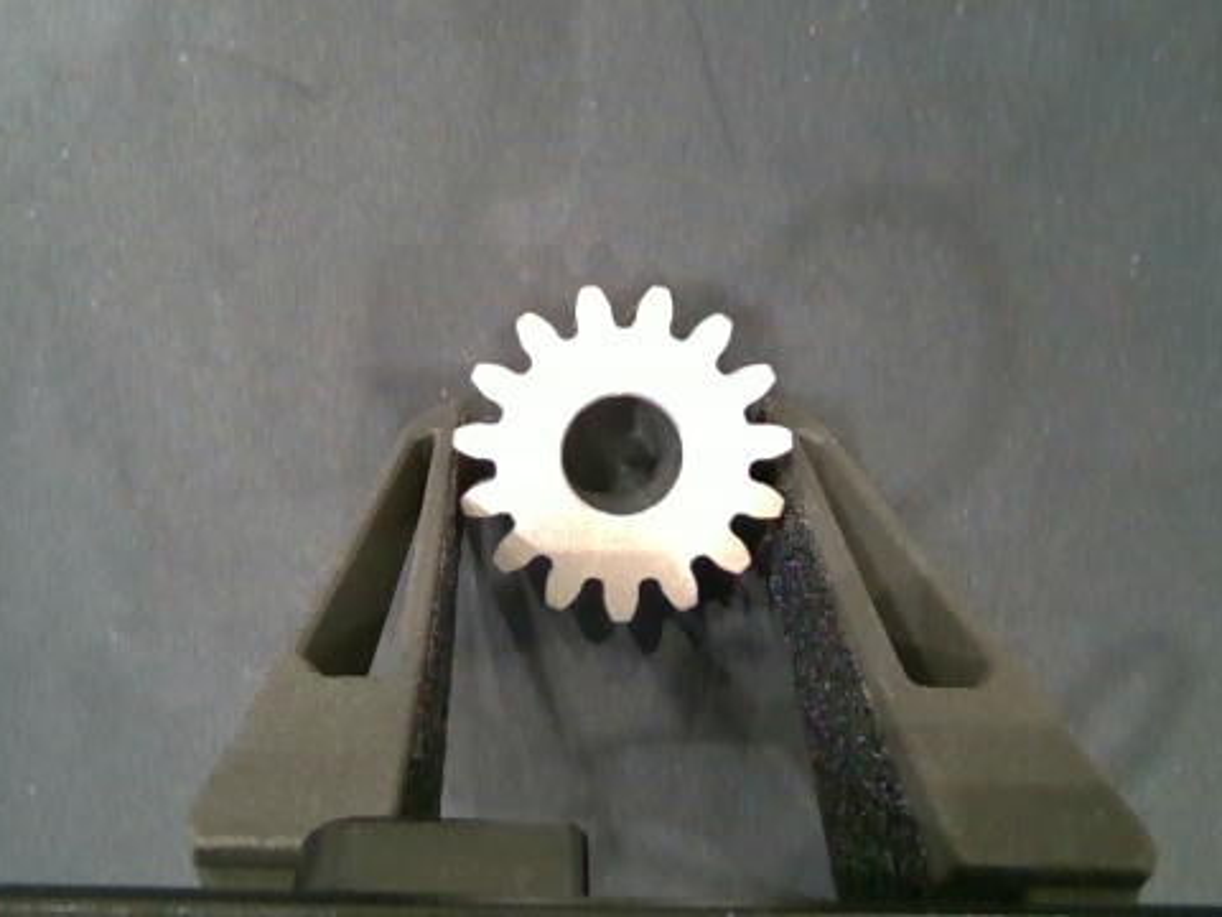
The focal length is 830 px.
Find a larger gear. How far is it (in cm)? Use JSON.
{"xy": [622, 546], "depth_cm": 10.7}
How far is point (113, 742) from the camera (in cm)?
13.4
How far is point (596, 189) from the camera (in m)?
0.12
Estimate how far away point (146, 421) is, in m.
0.13
